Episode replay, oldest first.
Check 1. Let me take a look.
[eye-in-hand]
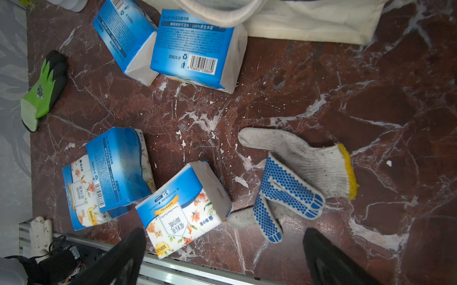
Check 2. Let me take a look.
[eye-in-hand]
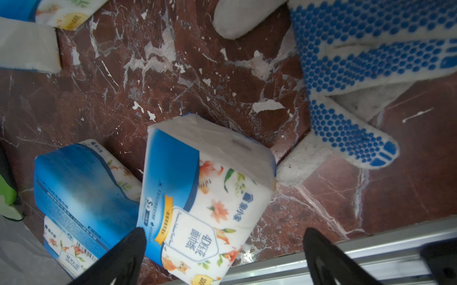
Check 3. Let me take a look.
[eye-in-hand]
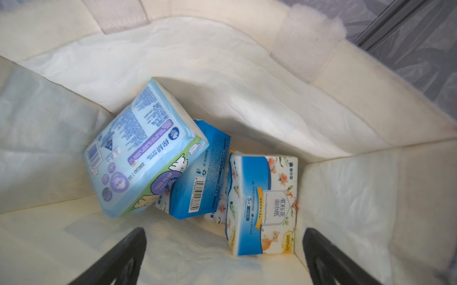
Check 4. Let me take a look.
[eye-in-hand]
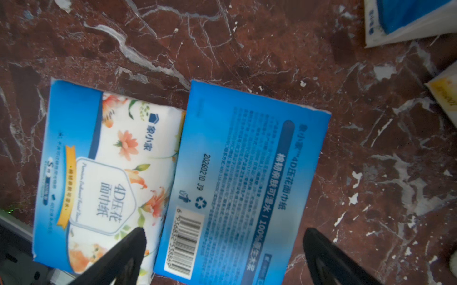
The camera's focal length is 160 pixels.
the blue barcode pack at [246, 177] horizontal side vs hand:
right
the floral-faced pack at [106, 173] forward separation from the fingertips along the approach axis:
2 cm
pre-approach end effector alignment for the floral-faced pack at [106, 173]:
left by 8 cm, up by 3 cm
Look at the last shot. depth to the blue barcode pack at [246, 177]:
10 cm
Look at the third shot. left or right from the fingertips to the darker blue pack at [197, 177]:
left
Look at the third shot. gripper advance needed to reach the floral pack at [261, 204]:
10 cm
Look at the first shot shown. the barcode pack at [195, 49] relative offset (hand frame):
left by 4 cm, up by 10 cm, forward by 20 cm
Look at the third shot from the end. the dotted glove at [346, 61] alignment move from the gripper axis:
right by 8 cm, up by 9 cm
